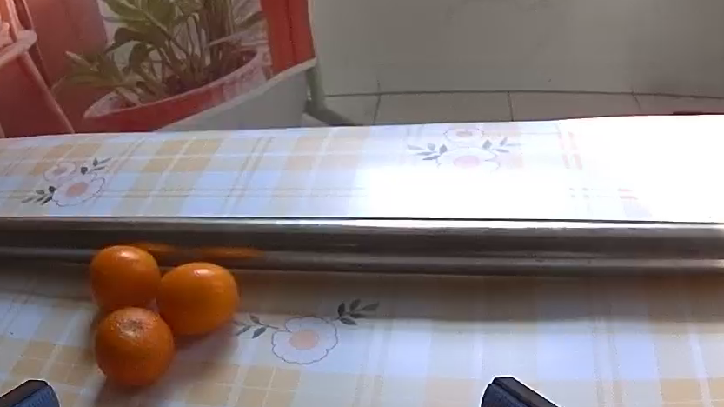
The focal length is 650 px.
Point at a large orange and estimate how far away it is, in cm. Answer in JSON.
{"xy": [124, 276], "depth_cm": 32.6}
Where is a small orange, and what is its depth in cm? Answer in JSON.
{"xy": [196, 296], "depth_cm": 30.8}
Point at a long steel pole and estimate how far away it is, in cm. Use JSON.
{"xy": [240, 241], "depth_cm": 33.7}
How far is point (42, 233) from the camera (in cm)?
37.8
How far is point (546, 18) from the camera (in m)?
1.260
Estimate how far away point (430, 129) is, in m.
0.443
